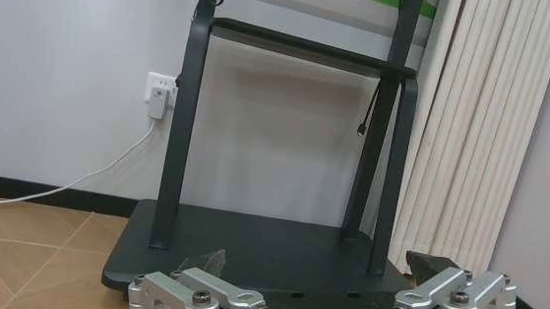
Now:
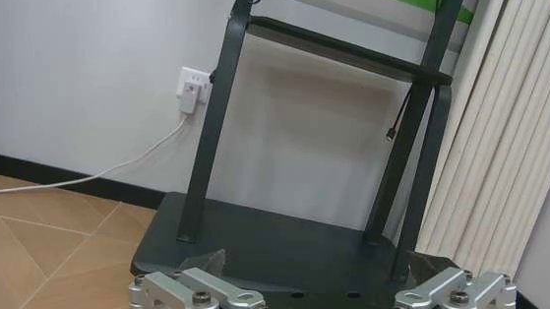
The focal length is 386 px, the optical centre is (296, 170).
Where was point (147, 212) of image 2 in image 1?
[119, 220]
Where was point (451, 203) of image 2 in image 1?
[424, 194]
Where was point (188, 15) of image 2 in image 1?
[152, 19]
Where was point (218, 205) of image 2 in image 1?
[193, 209]
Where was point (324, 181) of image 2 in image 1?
[299, 180]
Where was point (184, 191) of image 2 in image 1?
[155, 197]
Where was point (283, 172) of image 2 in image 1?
[258, 173]
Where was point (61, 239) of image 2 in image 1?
[29, 254]
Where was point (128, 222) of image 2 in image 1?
[101, 233]
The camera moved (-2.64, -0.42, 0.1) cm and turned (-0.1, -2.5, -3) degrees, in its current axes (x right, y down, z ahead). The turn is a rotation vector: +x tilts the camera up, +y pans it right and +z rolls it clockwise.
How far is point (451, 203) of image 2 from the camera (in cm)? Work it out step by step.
In image 1: (424, 194)
Lens distortion: small
With the camera's turn undone = (424, 194) rotated by (0.1, 2.5, 3) degrees = (442, 201)
Shift in x = 442 - 451 = -9 px, too small to triangulate
Depth ≈ 109.9 cm
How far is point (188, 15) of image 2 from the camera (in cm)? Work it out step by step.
In image 1: (152, 19)
Lens distortion: small
With the camera's turn undone = (152, 19) rotated by (0.1, 2.5, 3) degrees = (179, 14)
Shift in x = 179 - 188 = -9 px, too small to triangulate
Depth ≈ 104.5 cm
